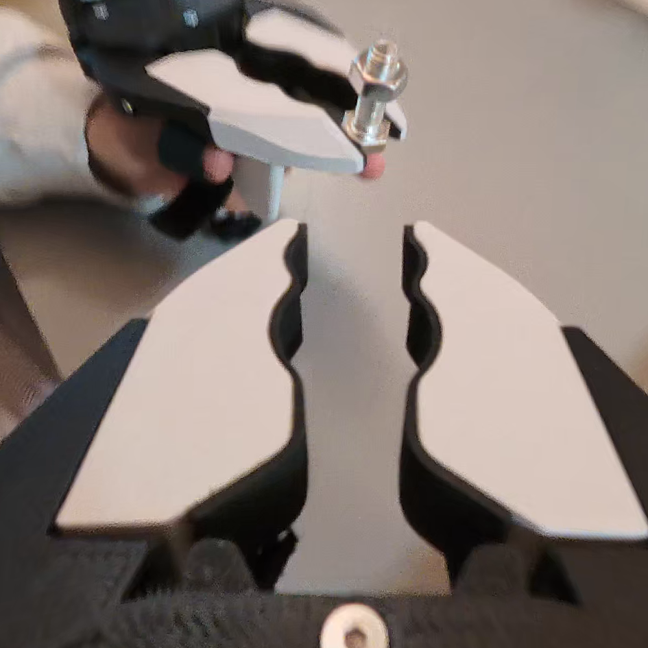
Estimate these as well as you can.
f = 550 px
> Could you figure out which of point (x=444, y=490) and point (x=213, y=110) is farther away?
point (x=213, y=110)
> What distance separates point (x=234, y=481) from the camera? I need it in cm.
7.2 centimeters
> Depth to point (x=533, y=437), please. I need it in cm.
7.6 centimeters
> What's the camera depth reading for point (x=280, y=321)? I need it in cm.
9.8 centimeters
